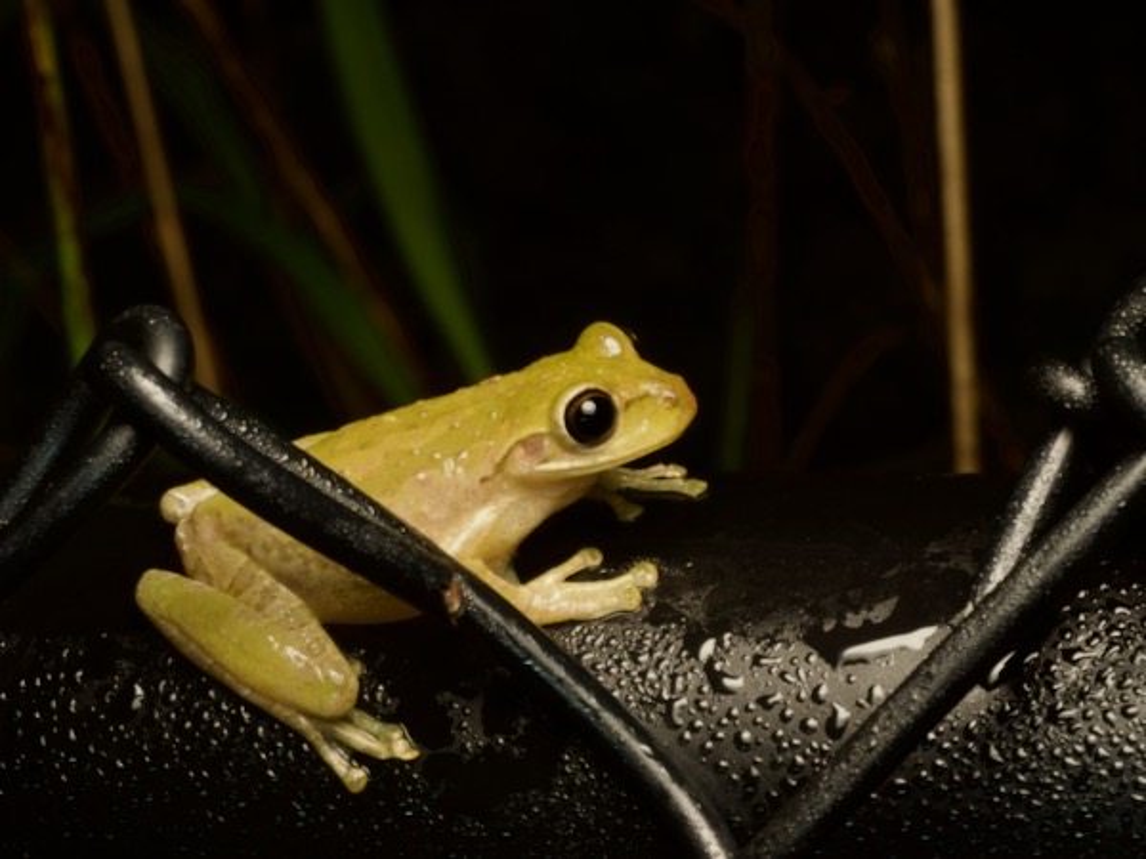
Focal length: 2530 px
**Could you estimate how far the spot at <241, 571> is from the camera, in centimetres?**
18 centimetres.

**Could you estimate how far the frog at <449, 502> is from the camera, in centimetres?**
20 centimetres.

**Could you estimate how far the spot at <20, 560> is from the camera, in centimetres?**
14 centimetres.

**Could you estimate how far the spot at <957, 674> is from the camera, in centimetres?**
13 centimetres.

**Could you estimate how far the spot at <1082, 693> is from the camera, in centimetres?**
14 centimetres.

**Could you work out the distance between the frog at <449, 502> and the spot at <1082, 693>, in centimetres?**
8 centimetres.

